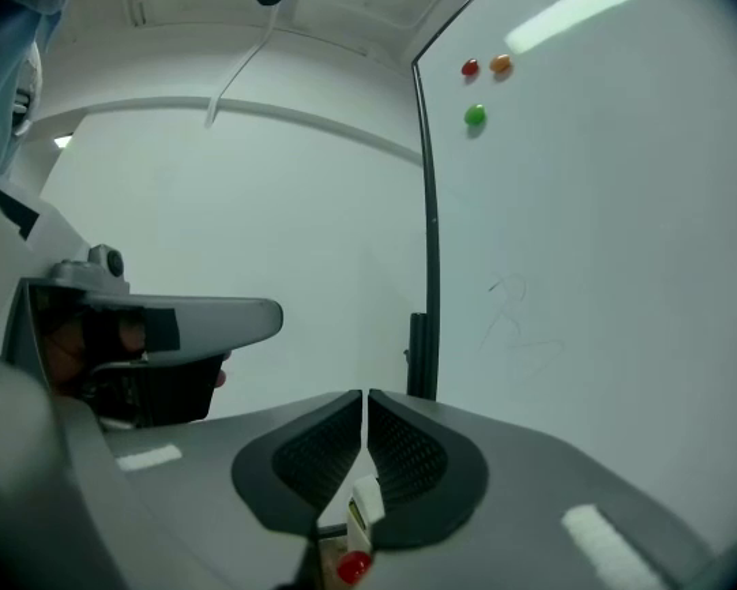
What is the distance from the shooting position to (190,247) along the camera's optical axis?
62.7 centimetres

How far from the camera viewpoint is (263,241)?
74.0cm

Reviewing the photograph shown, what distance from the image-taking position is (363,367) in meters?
0.821

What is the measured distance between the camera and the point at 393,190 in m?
1.012

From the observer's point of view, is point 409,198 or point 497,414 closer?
point 497,414

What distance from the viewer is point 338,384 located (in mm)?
772

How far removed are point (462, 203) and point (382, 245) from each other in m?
0.750

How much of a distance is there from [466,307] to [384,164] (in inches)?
43.78

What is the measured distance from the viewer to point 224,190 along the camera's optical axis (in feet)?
2.278

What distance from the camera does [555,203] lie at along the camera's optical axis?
114mm

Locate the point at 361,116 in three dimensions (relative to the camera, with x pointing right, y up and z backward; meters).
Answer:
(-0.046, 1.005, -0.940)

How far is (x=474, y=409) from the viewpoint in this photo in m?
0.163

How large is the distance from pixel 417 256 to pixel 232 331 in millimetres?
990

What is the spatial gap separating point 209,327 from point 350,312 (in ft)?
2.471

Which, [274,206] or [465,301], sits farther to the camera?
[274,206]

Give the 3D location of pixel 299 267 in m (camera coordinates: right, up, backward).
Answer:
(-0.272, 0.106, -0.780)

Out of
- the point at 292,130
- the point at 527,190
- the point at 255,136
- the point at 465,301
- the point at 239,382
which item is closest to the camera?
the point at 527,190

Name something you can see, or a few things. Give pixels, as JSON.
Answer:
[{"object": "red cap", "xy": [353, 566]}, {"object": "box", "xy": [365, 507]}]
